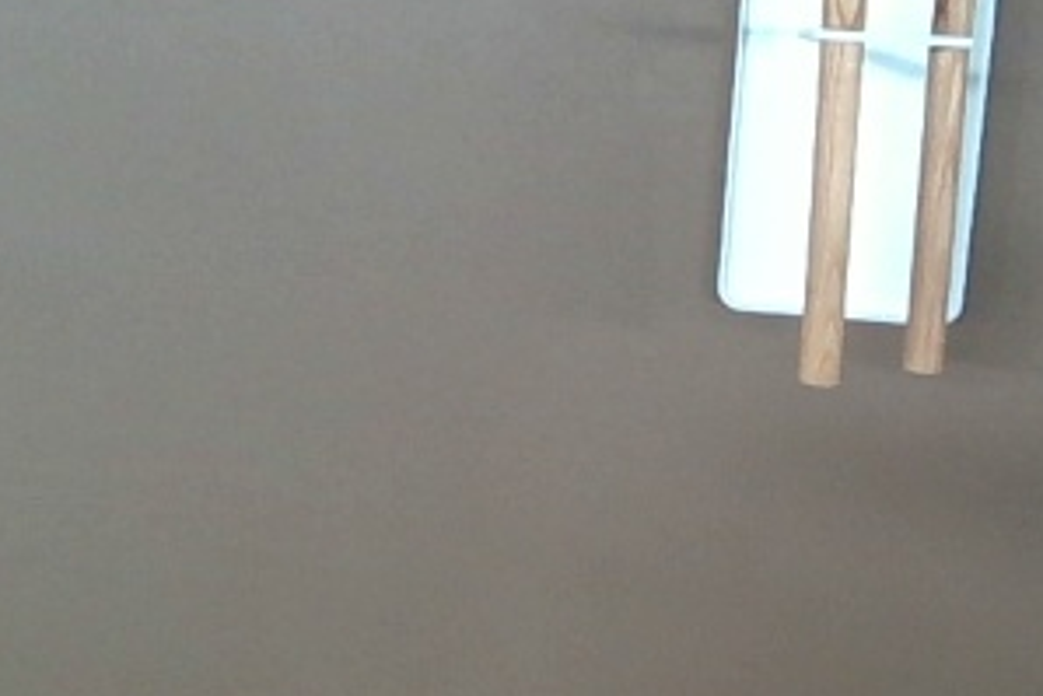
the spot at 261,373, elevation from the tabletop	0 mm.
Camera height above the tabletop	587 mm.
